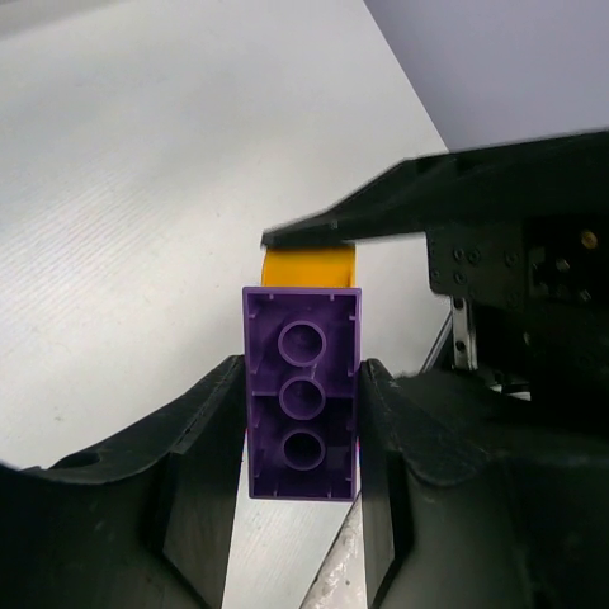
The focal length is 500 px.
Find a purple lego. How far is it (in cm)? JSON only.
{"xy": [301, 330], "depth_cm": 14.1}
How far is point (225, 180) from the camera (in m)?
0.44
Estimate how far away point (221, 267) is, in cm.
42.7
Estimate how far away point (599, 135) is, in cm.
13.3
